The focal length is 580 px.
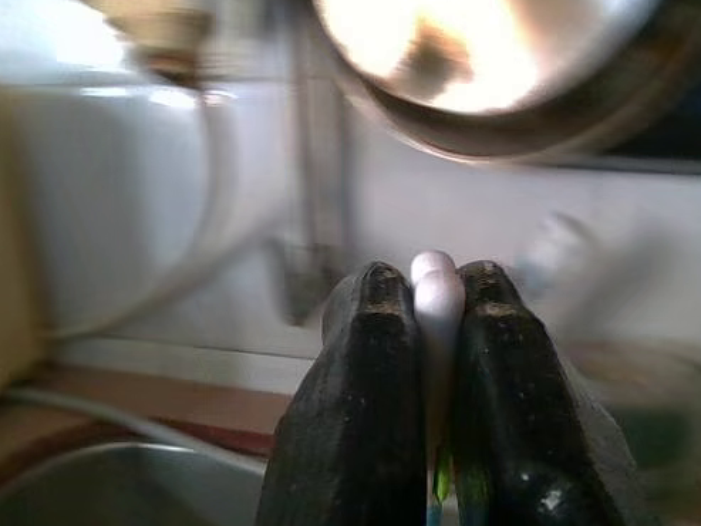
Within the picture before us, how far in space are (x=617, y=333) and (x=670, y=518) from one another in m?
0.132

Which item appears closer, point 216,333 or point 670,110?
point 670,110

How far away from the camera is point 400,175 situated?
43.5cm

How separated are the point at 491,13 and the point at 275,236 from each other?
0.243m

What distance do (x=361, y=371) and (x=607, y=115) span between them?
32.2cm

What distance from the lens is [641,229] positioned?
397 mm

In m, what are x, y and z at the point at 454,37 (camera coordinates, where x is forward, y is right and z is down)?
(0.336, 0.062, -0.134)

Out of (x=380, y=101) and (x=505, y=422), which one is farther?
(x=380, y=101)

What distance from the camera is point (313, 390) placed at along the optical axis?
0.068 metres

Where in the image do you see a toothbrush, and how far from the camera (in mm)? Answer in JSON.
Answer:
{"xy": [432, 297], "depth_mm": 80}

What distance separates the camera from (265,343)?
0.511 metres

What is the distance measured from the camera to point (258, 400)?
51.2 cm

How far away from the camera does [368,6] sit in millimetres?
353

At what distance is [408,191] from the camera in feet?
1.433

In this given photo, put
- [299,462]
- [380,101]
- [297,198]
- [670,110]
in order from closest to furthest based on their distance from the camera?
1. [299,462]
2. [670,110]
3. [380,101]
4. [297,198]

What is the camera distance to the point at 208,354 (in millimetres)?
531

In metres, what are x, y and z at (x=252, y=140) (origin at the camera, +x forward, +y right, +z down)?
(0.459, -0.078, -0.099)

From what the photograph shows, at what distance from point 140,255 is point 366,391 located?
0.495 metres
